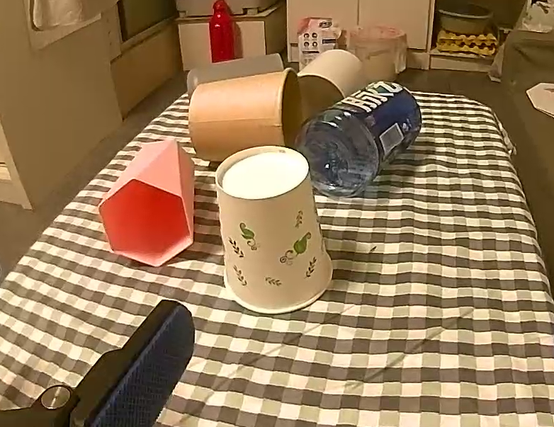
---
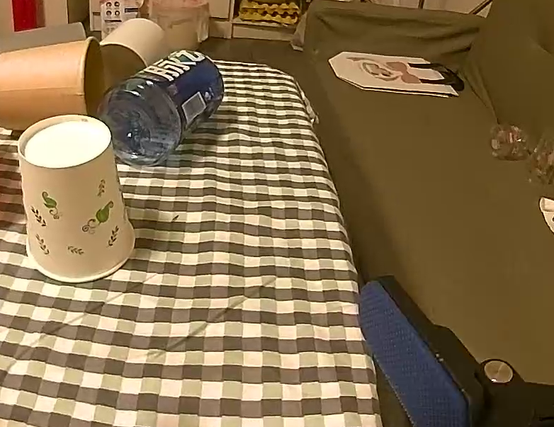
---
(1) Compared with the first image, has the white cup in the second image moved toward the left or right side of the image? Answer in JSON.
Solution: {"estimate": "left"}
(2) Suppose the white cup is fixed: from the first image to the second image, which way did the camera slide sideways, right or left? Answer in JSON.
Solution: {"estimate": "right"}
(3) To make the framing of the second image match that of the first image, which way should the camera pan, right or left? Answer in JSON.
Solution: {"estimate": "left"}
